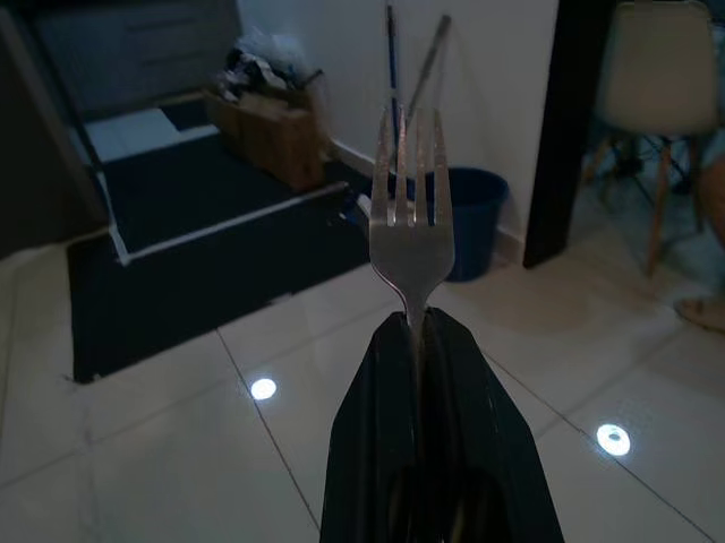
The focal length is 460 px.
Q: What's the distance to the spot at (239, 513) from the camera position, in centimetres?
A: 85.2cm
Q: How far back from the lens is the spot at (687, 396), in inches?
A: 37.5in
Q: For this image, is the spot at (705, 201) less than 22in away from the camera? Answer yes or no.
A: No
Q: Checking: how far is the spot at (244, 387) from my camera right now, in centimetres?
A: 108.5cm
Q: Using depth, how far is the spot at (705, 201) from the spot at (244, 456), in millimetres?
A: 1148mm
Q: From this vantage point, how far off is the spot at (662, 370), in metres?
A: 1.007m
